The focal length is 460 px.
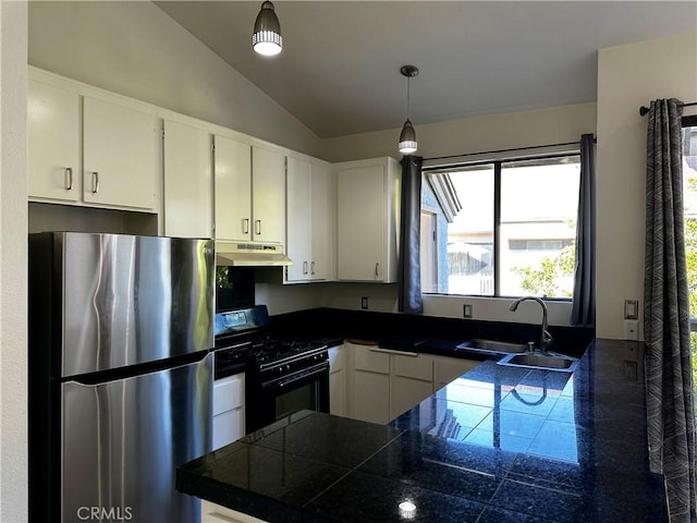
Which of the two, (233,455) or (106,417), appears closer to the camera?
(233,455)

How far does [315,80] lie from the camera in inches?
134

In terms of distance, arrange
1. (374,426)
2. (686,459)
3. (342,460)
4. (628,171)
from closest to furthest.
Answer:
(342,460) → (374,426) → (686,459) → (628,171)

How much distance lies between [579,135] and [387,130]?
5.01 feet

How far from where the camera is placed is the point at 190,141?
272cm

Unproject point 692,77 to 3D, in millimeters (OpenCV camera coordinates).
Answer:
(1850, -988, 2479)

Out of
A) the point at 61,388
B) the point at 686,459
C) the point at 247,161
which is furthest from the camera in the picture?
the point at 247,161

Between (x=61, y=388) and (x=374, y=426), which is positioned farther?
(x=61, y=388)

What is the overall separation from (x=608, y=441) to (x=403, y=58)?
2.54m

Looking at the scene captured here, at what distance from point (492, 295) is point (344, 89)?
1963mm

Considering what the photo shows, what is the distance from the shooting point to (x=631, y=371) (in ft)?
6.89

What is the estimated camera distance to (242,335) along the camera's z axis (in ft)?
11.1

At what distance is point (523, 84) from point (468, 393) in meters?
2.24

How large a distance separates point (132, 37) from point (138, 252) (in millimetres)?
1451

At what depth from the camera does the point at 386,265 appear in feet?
12.3

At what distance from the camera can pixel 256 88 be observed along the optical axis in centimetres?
360

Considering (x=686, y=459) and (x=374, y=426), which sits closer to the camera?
(x=374, y=426)

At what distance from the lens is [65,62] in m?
2.38

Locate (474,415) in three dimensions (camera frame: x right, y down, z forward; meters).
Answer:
(0.44, 0.53, 1.59)

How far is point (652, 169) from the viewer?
2465 millimetres

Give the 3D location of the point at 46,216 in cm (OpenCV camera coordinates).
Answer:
(-152, -23, 232)

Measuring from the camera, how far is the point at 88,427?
188cm

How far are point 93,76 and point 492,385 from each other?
259 cm
